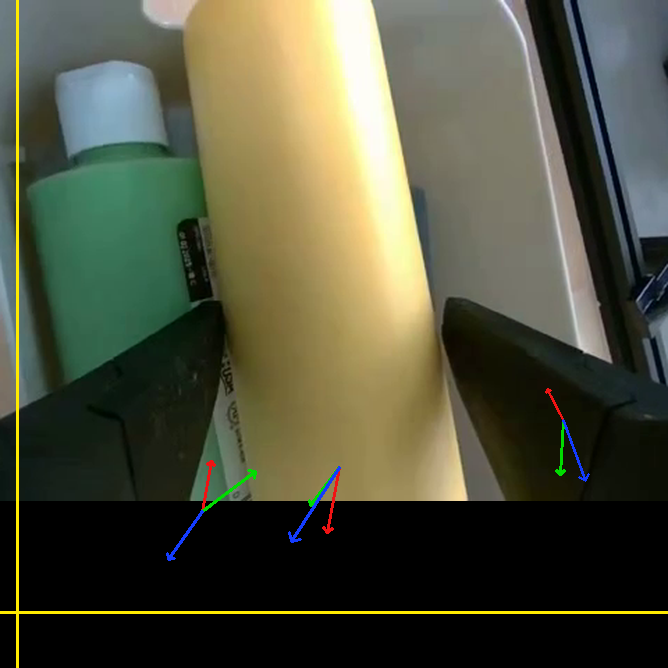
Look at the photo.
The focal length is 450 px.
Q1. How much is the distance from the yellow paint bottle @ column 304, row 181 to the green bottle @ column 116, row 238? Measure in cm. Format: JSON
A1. {"answer_cm": 4.3}

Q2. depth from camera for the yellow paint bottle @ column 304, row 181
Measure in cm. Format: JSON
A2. {"answer_cm": 9.0}

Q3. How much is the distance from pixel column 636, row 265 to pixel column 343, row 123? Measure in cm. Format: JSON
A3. {"answer_cm": 25.3}

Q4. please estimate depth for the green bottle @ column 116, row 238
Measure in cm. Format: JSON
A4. {"answer_cm": 9.6}

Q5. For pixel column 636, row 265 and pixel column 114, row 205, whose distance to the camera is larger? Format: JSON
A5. {"answer": "pixel column 636, row 265"}

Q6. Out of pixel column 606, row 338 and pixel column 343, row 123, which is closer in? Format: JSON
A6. {"answer": "pixel column 343, row 123"}

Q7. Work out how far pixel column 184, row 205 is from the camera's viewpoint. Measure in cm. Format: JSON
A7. {"answer_cm": 10.4}

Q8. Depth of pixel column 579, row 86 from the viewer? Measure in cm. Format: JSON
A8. {"answer_cm": 26.1}

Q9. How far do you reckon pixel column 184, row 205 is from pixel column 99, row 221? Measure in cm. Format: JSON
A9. {"answer_cm": 1.9}

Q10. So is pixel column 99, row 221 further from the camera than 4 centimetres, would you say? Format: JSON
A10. {"answer": true}

